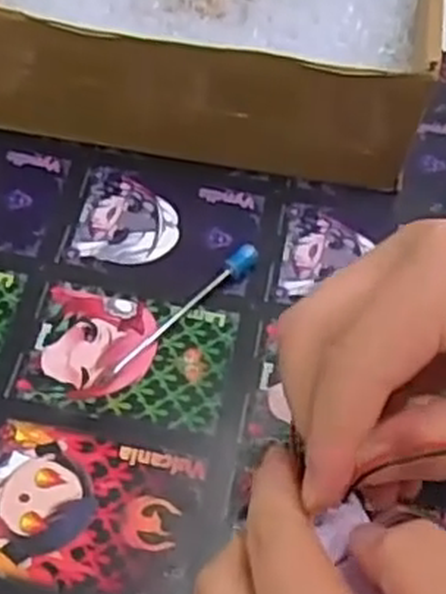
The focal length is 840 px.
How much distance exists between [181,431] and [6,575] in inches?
3.18

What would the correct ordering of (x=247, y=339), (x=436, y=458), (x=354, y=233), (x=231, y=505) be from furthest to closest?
(x=354, y=233) → (x=247, y=339) → (x=231, y=505) → (x=436, y=458)

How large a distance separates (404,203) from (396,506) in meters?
0.185

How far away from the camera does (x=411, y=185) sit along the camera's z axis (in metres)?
0.400

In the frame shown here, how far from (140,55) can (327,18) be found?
107mm

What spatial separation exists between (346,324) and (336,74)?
0.469 feet

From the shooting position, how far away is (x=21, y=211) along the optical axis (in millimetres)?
375

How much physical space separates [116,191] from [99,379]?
98 millimetres

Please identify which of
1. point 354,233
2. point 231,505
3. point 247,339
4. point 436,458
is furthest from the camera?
point 354,233

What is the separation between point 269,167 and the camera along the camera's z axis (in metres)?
0.395

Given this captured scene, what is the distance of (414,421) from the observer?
23.5 cm

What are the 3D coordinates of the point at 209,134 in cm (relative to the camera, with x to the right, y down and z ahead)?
(-0.7, -7.3, 38.1)

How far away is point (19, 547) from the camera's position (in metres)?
0.293

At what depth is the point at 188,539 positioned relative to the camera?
298 millimetres

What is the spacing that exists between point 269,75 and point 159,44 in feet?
0.153

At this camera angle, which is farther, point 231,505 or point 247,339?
point 247,339

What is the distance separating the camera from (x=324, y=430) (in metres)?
0.237

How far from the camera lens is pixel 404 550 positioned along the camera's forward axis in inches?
8.65

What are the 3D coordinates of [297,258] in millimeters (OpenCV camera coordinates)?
(32, -17, 372)

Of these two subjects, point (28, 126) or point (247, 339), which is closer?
point (247, 339)

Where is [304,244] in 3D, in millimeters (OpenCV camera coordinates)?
(36, -23, 377)

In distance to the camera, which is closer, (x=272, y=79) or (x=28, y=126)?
(x=272, y=79)

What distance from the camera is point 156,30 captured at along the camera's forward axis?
0.429 m
